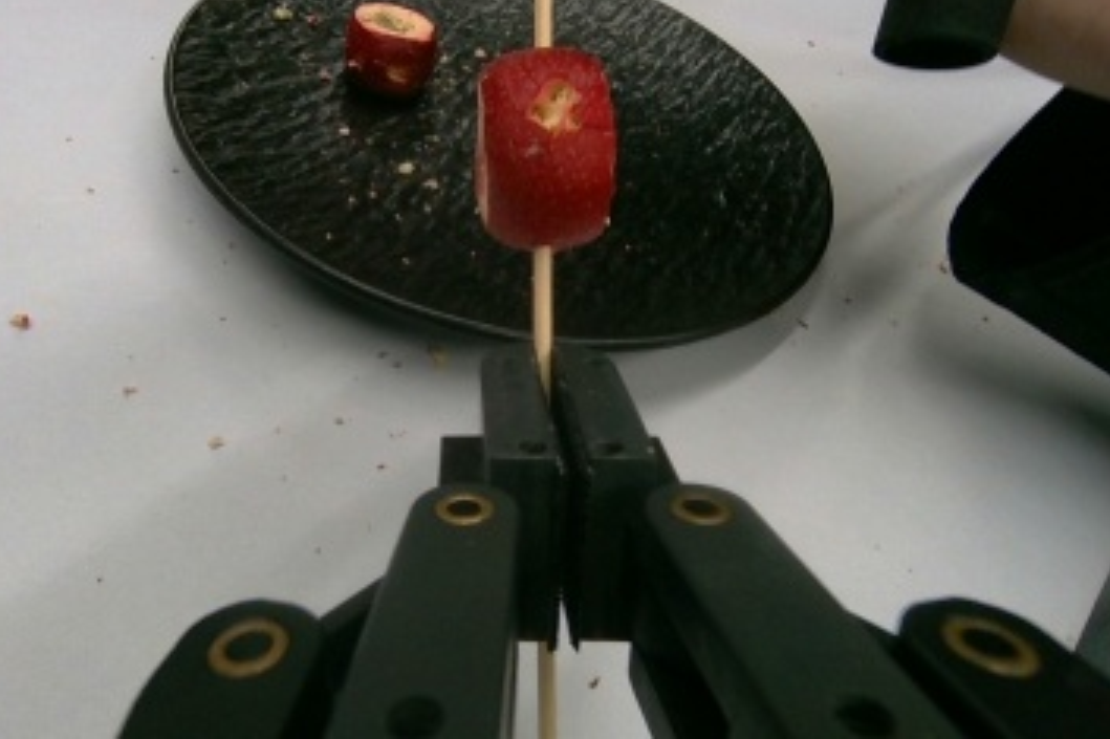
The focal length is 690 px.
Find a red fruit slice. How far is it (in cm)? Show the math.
Pixel: (391, 33)
Opposite edges: (347, 50), (435, 50)
Size in the image = 435 - 347 = 88 px
Physical size ≈ 2.7 cm
Depth = focal length · physical size / size in the image = 690 · 2.7 / 88 = 21.2 cm
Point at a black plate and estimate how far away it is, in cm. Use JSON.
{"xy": [303, 149], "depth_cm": 19.2}
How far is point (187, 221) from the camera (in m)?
0.186
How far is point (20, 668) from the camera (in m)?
0.116
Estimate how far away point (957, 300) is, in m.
0.232
